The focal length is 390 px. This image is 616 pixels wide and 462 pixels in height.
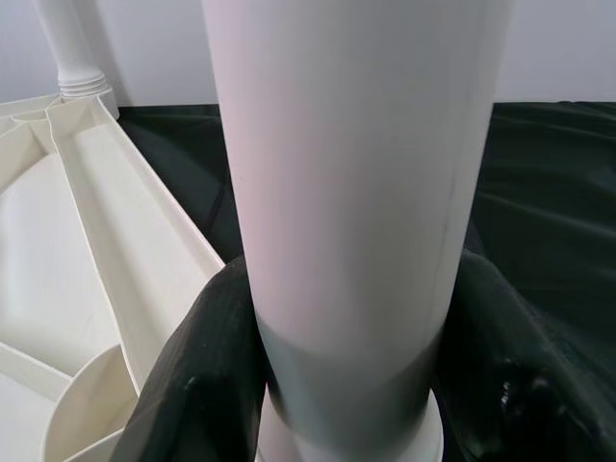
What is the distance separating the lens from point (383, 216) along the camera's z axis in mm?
52

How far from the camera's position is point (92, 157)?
0.399 metres

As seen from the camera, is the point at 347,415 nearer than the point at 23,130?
Yes

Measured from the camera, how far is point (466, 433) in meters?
0.060

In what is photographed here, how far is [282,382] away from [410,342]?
2.3 cm

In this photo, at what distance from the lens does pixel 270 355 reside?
6.5cm

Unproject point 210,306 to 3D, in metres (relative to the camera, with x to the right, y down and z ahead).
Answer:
(-0.016, 0.013, 0.064)

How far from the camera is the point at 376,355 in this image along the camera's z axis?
0.060m

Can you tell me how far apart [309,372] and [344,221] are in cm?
2.7

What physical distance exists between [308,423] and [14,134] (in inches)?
18.88

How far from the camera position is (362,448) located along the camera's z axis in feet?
0.230

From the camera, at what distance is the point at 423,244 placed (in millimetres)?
54

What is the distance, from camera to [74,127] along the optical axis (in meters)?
0.453

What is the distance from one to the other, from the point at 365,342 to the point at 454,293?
0.059 ft

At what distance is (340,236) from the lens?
52 millimetres

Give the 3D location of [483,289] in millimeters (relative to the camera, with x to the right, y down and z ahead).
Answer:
(29, 10, 63)

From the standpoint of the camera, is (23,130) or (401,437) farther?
(23,130)

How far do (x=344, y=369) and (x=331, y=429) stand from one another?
0.016 metres

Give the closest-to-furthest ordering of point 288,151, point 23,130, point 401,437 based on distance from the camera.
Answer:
point 288,151, point 401,437, point 23,130

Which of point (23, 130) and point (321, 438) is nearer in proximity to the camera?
point (321, 438)

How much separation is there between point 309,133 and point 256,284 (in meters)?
0.025

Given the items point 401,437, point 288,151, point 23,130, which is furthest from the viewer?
point 23,130

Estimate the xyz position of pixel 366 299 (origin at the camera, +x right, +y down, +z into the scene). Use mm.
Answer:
(8, 10, 55)
